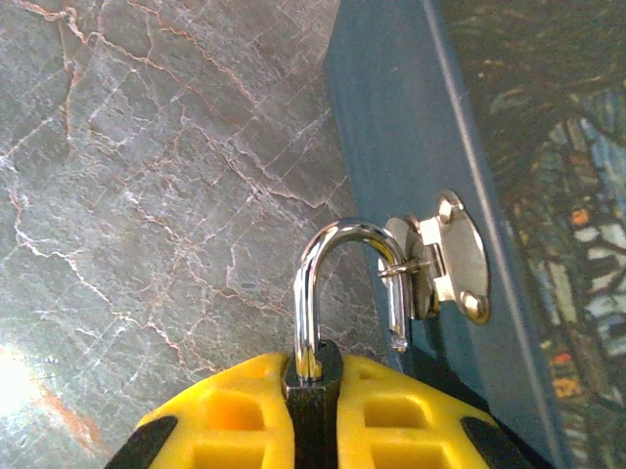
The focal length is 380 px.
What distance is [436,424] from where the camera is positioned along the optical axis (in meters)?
0.06

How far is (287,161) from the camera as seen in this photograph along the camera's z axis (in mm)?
129

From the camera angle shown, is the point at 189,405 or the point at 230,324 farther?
the point at 230,324

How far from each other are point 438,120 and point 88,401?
4.55 inches

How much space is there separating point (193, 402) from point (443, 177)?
60 mm

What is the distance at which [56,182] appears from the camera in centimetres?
11.6

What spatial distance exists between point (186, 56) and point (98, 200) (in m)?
0.06

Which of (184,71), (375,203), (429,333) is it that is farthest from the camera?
(184,71)

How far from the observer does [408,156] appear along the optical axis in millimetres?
81

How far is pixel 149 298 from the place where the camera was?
114 mm

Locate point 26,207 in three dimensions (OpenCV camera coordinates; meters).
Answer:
(-0.087, -0.007, 0.113)

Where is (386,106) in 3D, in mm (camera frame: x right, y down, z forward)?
(16, -29, 87)

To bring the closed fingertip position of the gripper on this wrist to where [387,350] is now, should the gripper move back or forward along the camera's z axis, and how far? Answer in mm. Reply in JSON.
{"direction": "forward", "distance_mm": 27}

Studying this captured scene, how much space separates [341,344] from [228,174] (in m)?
0.07

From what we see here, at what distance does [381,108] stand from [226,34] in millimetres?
76

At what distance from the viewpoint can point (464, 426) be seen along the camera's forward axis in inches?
2.40

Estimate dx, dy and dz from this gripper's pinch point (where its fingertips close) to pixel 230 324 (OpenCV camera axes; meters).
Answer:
(-0.027, -0.007, 0.023)

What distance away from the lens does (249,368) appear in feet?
0.27

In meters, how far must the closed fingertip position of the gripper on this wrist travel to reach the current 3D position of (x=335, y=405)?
0.02

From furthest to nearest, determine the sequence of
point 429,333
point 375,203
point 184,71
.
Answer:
point 184,71 > point 375,203 > point 429,333

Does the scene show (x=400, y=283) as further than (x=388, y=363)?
No

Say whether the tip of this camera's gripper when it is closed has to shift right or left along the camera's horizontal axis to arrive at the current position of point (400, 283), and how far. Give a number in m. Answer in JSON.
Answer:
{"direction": "right", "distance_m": 0.018}

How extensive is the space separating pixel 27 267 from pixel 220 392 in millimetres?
79

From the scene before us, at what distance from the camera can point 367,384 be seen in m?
0.07

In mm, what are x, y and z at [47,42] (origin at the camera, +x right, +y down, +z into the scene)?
(-88, -62, 123)

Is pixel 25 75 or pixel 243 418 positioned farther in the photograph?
pixel 25 75

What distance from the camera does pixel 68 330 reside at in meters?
0.11
